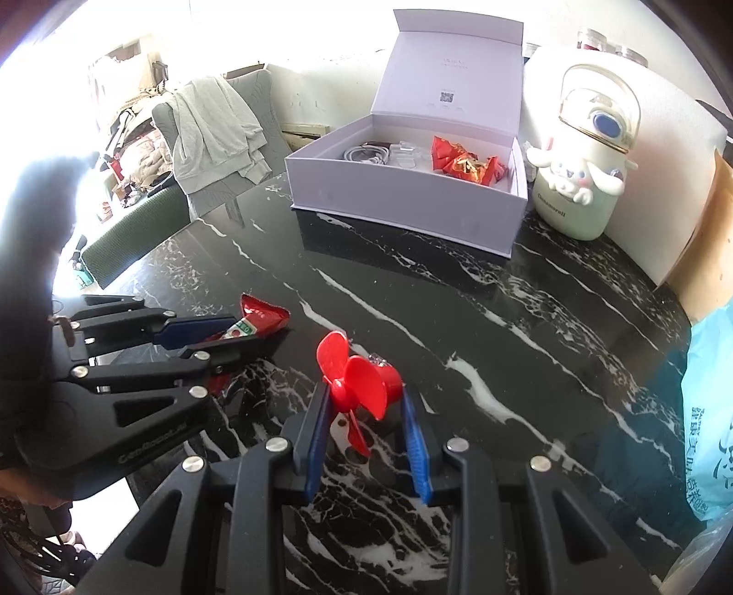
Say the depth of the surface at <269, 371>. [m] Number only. 0.166
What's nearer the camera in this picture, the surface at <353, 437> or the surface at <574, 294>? surface at <353, 437>
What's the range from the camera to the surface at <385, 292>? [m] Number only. 0.201
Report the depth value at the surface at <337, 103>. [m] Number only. 0.726
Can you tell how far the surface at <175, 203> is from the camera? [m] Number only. 0.769
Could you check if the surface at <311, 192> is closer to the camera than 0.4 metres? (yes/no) yes
